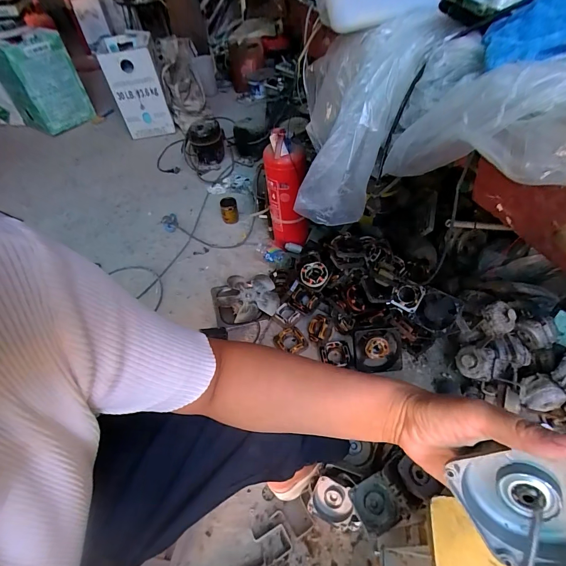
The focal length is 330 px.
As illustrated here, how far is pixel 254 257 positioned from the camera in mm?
1212

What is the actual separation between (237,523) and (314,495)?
0.614 ft

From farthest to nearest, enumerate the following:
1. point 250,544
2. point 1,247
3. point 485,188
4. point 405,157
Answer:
point 250,544, point 405,157, point 485,188, point 1,247

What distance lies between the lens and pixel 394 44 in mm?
528

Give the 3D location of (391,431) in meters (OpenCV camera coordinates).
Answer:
(0.093, 0.128, 0.285)

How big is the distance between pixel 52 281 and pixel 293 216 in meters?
0.934

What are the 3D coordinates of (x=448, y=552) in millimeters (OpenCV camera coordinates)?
(161, 261, 323)

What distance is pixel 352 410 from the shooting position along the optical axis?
0.297 metres

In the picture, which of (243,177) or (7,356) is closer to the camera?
(7,356)

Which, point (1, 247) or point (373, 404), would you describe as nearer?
point (1, 247)

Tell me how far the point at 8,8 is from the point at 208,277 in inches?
82.66

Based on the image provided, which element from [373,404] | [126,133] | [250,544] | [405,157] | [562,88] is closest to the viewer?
[373,404]

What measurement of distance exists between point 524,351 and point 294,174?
74.3cm

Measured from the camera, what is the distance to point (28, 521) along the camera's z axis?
0.209 metres

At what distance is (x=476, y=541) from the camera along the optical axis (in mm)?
327

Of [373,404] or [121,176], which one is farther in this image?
[121,176]

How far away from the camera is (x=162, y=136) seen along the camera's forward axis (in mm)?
1748

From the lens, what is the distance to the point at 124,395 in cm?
25.5

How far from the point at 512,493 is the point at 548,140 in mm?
317

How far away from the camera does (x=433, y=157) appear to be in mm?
485

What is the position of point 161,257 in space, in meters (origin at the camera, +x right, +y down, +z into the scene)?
(-0.455, -0.095, 1.241)

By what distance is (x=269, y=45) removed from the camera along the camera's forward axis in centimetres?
184.9

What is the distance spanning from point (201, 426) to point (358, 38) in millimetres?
643
